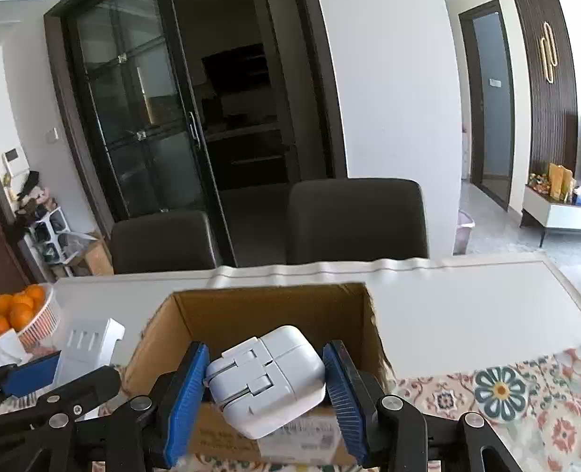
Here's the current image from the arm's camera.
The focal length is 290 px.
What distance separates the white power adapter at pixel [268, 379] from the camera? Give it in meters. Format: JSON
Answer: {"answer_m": 0.101}
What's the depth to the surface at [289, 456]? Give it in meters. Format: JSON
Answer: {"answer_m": 0.233}
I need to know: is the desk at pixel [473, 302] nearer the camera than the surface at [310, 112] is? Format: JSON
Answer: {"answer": true}
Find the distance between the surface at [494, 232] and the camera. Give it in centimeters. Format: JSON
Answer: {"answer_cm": 203.6}
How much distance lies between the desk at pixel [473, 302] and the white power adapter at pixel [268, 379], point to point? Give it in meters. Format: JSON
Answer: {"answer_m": 0.488}
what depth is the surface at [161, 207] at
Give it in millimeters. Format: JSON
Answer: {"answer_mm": 1706}
